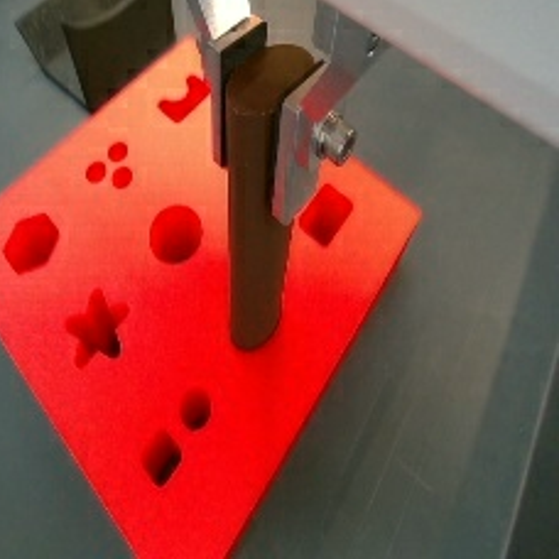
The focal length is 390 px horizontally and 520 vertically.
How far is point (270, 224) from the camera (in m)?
0.151
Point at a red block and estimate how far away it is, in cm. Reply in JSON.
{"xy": [180, 432], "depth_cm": 20.0}
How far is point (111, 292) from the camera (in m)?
0.234
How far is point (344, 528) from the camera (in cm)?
22.4
